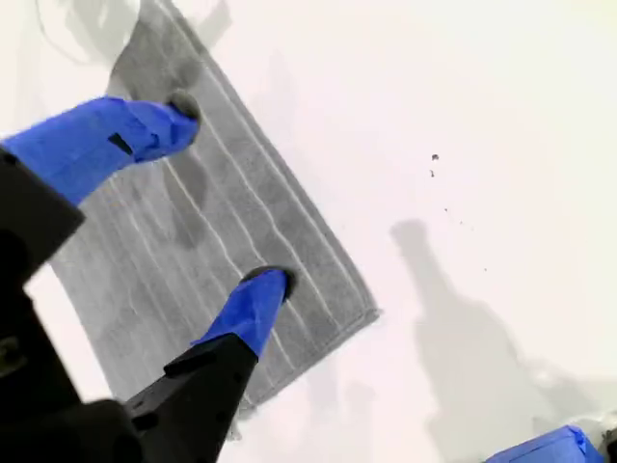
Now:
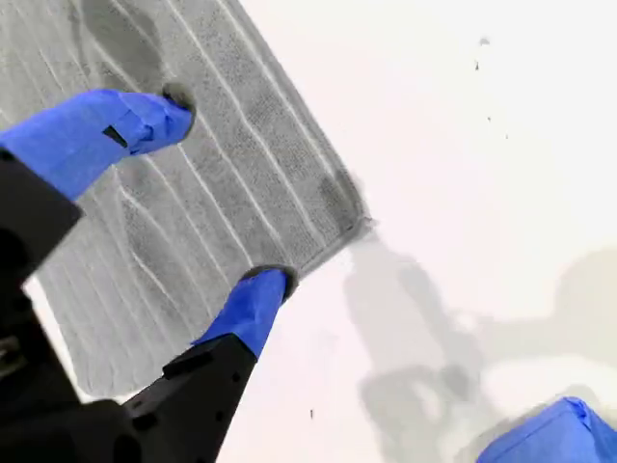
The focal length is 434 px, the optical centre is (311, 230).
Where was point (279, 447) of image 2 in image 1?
out of view
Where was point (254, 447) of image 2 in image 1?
out of view
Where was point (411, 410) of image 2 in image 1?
out of view
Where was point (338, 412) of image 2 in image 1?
out of view
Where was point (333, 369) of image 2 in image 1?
[348, 432]
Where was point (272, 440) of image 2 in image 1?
out of view
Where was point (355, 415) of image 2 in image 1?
out of view
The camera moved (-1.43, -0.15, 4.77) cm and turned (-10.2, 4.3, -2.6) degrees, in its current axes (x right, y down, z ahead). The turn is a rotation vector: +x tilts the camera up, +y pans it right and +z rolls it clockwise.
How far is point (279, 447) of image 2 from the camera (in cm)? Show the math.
Match in image 1: out of view, so can't triangulate
Depth ≈ 25.7 cm
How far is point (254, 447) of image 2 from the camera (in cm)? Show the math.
Match in image 1: out of view, so can't triangulate
Depth ≈ 26.4 cm
